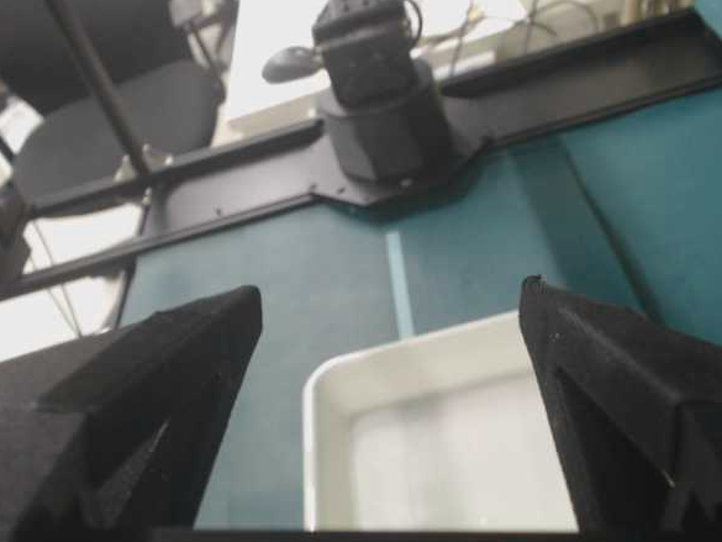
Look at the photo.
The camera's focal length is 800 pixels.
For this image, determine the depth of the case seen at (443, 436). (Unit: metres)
0.563
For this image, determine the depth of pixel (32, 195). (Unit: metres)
1.624
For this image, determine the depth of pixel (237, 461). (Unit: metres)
0.604
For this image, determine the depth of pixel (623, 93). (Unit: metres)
0.848
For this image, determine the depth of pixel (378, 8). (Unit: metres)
0.768
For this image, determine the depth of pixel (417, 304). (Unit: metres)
0.682
